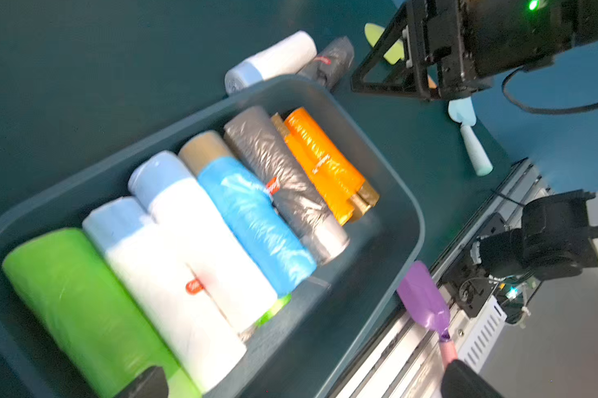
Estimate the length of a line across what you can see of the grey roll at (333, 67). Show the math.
Physical size ≈ 4.7 cm
Edges: (320, 52), (342, 76)
Size in pixels = √((342 - 320)² + (76 - 52)²) = 33 px
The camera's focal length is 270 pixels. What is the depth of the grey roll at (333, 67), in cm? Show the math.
Depth = focal length × physical size / size in pixels = 270 × 4.7 / 33 = 38.5 cm
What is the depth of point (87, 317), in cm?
17.1
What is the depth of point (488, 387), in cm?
7.9
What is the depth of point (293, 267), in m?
0.233
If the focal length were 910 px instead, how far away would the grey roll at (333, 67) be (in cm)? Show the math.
Depth = focal length × physical size / size in pixels = 910 × 4.7 / 33 = 129.6 cm
